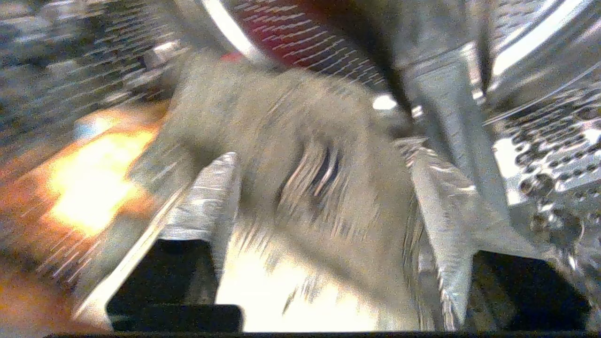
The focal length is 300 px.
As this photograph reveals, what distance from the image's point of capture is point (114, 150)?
0.763 feet
